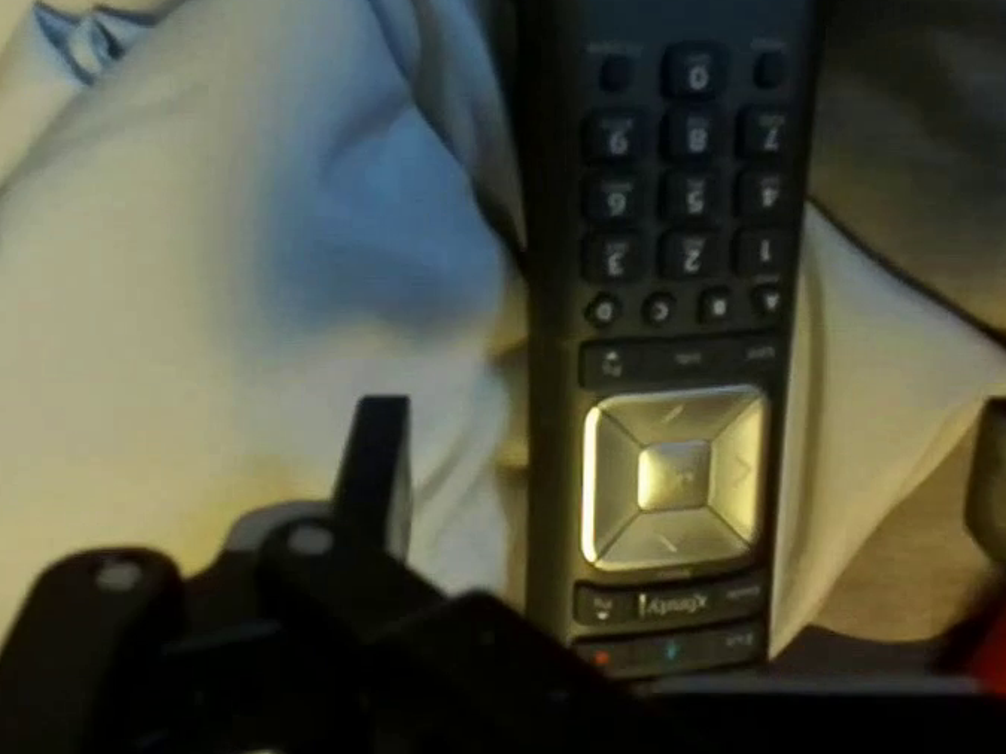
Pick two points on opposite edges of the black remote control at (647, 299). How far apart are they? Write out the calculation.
True size ≈ 4.4 cm
Edge pixels: (531, 299), (793, 299)
Size in pixels = 793 - 531 = 262 px
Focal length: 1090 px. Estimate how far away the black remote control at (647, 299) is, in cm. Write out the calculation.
Distance from the camera = focal length · true size / size in pixels = 1090 · 4.4 / 262 = 18.3 cm
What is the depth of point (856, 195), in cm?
20.2
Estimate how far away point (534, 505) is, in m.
0.203
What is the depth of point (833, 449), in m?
0.212
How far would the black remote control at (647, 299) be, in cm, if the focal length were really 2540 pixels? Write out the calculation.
Distance from the camera = focal length · true size / size in pixels = 2540 · 4.4 / 262 = 42.7 cm
